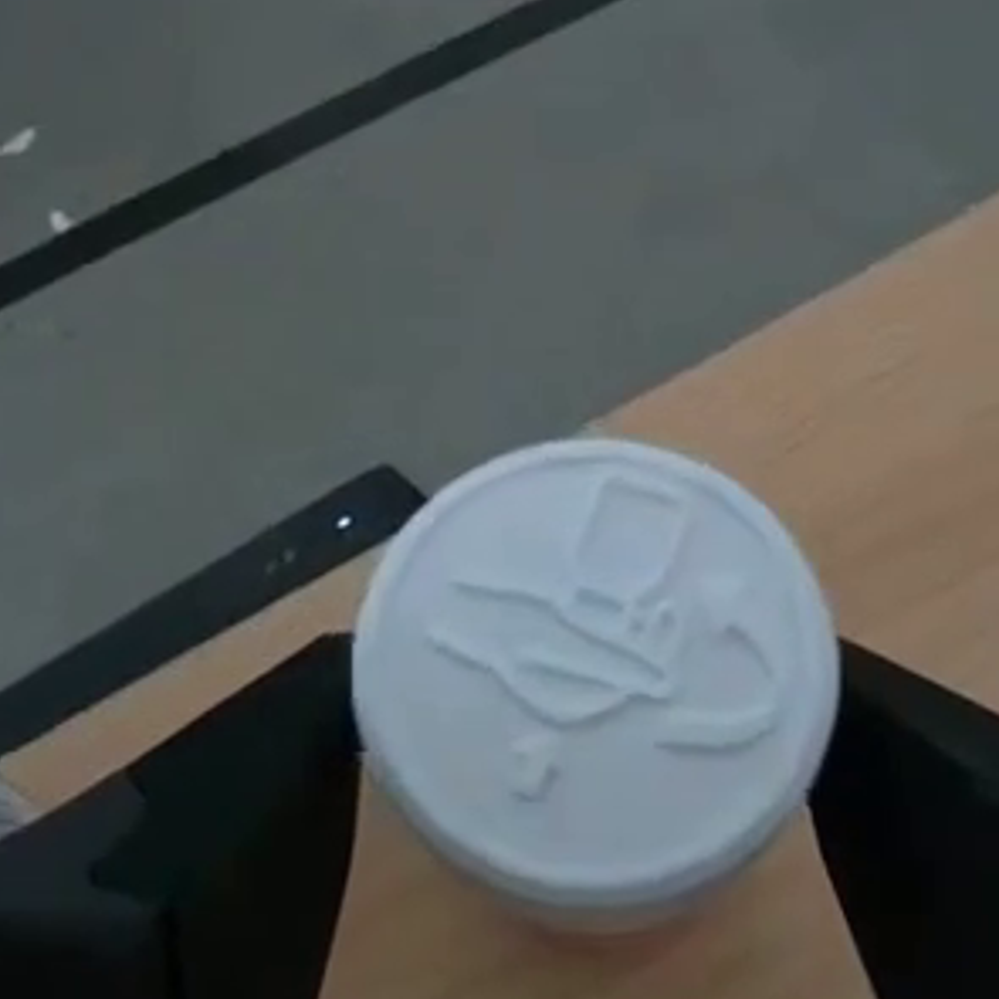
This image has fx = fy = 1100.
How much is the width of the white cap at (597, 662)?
It's about 4.0 cm across.
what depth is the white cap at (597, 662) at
It's about 9.0 cm away.
